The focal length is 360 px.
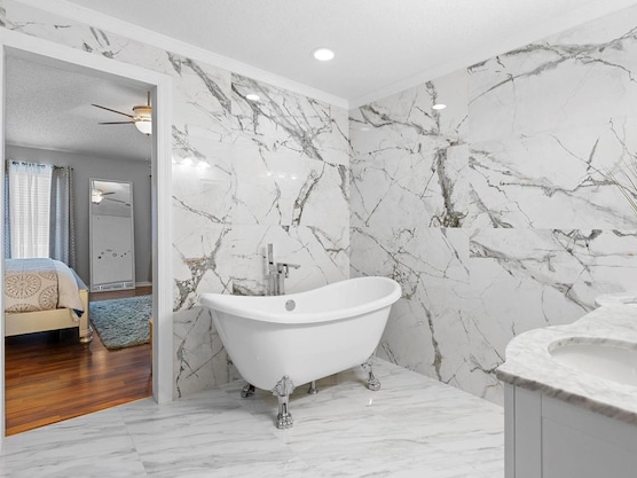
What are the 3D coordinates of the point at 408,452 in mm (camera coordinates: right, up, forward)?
(449, -1061, 1799)

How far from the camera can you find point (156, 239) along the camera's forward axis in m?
2.36

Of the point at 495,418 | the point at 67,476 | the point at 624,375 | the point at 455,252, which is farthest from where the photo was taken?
the point at 455,252

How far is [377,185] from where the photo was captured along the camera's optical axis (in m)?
3.14

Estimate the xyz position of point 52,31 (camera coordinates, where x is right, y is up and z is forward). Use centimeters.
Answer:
(-143, 111, 199)

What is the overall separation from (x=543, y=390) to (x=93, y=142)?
6.54m

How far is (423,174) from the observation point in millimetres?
2768

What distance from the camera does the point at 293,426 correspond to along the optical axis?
2.06 meters

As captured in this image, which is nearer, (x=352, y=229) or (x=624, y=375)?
(x=624, y=375)

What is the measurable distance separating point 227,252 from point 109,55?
1.39 metres

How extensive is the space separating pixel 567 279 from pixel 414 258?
106cm

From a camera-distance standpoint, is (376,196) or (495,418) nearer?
(495,418)

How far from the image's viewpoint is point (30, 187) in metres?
5.81

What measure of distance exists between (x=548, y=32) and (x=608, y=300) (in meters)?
1.57

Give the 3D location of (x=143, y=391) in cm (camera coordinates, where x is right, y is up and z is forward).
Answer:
(-121, -106, 256)

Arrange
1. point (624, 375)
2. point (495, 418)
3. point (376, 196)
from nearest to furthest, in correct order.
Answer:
point (624, 375), point (495, 418), point (376, 196)

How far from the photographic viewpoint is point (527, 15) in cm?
201

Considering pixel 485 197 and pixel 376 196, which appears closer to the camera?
pixel 485 197

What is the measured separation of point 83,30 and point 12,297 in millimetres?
2589

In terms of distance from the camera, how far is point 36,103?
3.91 metres

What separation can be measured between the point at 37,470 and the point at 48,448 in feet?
0.61

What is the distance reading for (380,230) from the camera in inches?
123

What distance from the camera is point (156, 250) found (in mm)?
2364
